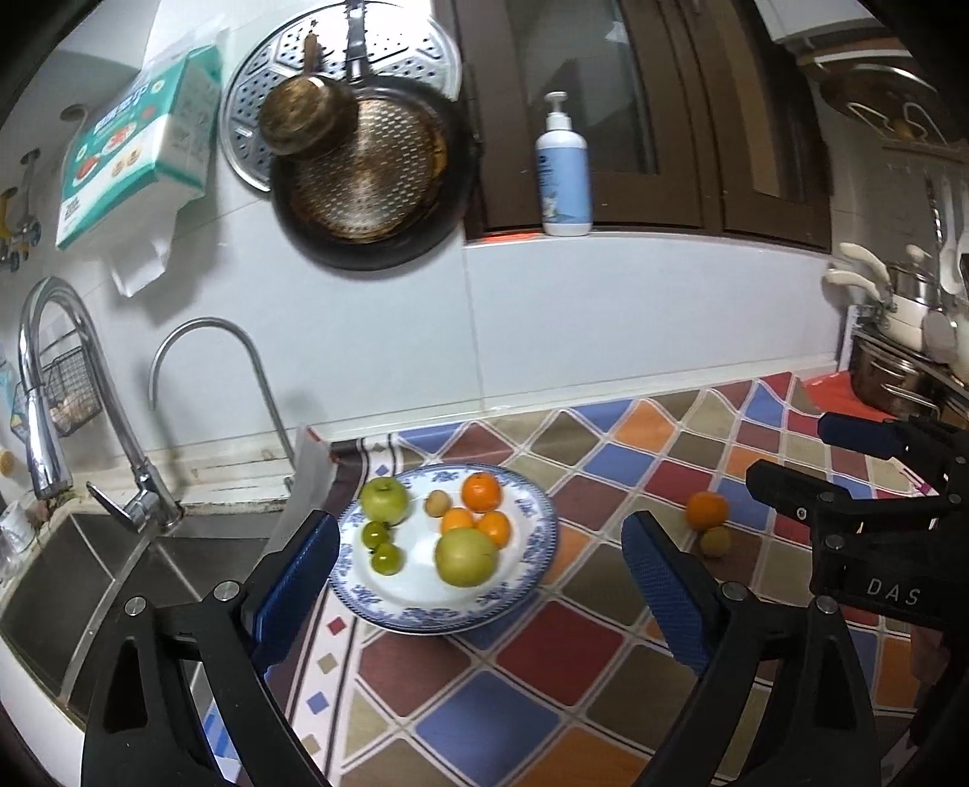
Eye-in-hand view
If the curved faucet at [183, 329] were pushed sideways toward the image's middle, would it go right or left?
right
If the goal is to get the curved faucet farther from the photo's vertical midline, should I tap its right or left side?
right
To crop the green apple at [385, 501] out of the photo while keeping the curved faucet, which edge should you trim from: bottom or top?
bottom
